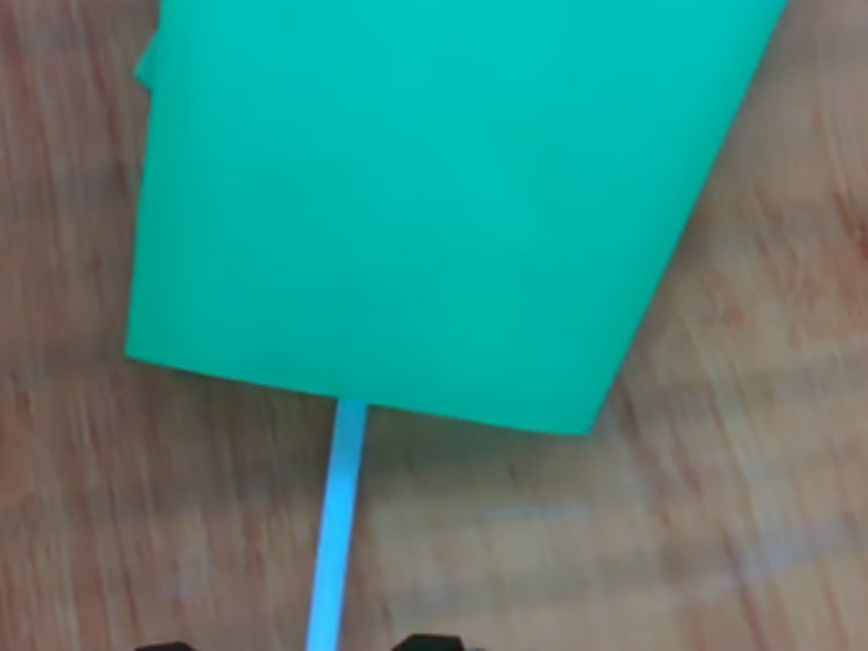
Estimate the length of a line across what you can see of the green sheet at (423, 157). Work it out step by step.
Real size ≈ 13.0 cm
Endpoints: (149, 142), (706, 173)
Size in the image = √((706 − 149)² + (173 − 142)²) = 558 px
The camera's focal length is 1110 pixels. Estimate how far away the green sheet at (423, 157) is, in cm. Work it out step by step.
Depth = focal length × real size / size in the image = 1110 × 13.0 / 558 = 25.9 cm
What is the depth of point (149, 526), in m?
0.287
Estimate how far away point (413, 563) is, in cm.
28.7
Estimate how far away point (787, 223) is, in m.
0.280
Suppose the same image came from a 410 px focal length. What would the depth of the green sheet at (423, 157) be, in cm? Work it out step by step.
Depth = focal length × real size / size in the image = 410 × 13.0 / 558 = 9.6 cm
